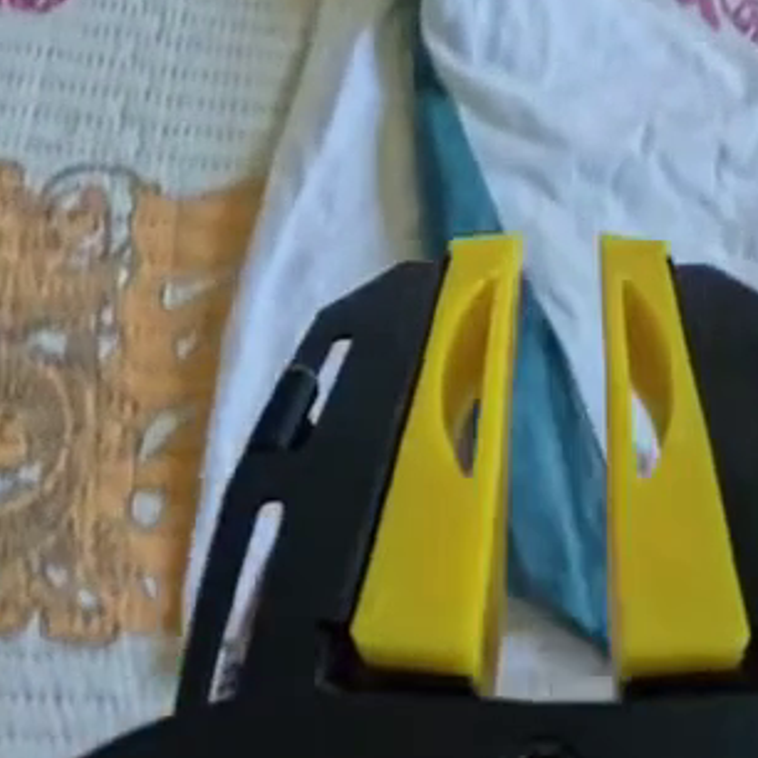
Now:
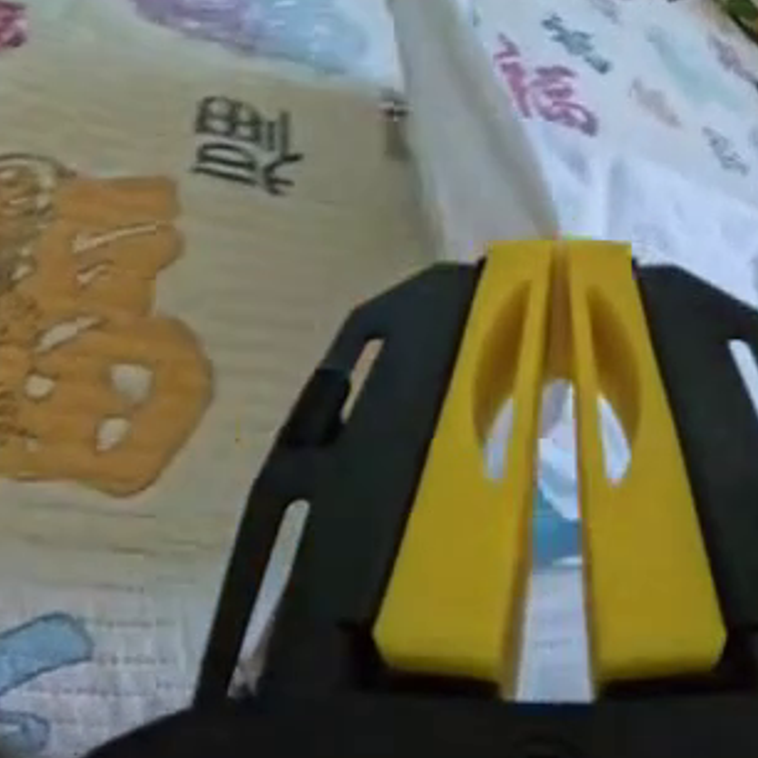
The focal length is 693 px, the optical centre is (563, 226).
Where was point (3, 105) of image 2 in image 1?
[54, 92]
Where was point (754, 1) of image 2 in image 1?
out of view
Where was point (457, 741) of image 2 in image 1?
on the gripper
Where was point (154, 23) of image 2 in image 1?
out of view
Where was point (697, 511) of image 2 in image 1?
on the gripper
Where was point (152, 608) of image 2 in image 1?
hidden
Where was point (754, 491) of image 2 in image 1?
on the gripper
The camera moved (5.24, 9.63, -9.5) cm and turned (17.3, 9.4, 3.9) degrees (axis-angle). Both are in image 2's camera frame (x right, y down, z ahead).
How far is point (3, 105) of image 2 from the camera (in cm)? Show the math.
Match in image 1: (54, 92)
Lens distortion: too large to triangulate
Depth by eye ≈ 30.4 cm
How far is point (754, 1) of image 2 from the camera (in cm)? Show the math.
Match in image 1: out of view, so can't triangulate
Depth by eye ≈ 130.5 cm
